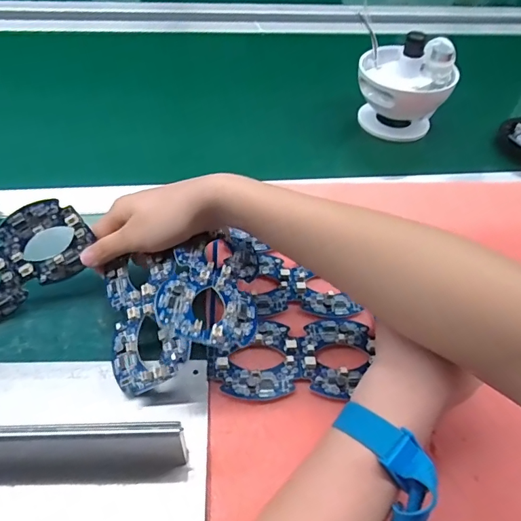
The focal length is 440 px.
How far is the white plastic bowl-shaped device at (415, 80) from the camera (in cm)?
57.9
